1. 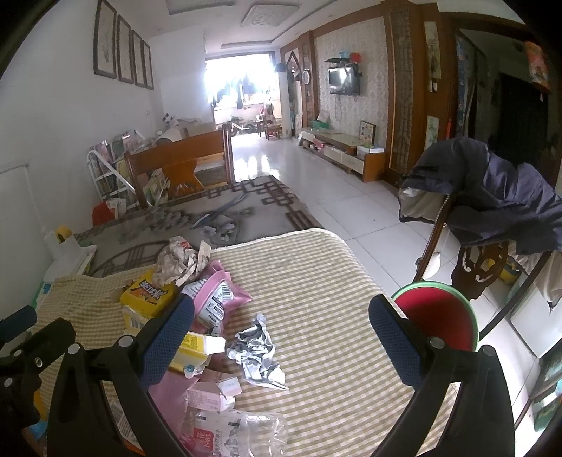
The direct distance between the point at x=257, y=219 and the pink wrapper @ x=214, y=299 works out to 30.2 centimeters.
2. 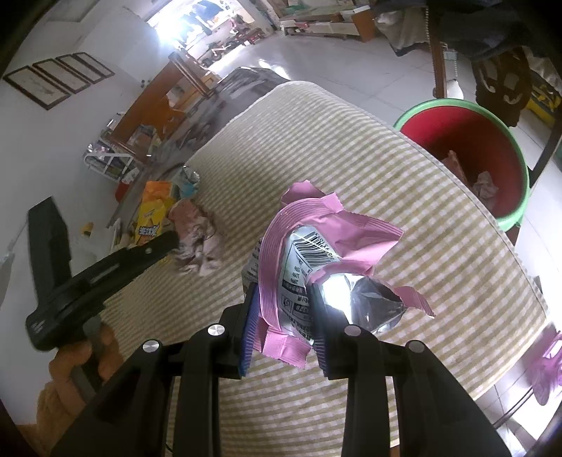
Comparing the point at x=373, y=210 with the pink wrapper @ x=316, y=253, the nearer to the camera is the pink wrapper @ x=316, y=253.
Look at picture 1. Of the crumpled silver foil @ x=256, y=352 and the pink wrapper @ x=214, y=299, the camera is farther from the pink wrapper.
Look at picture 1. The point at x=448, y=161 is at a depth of 42.8 centimeters.
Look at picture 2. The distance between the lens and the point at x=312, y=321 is 9.1 centimeters.
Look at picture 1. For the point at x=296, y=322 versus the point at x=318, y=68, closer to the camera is the point at x=296, y=322.
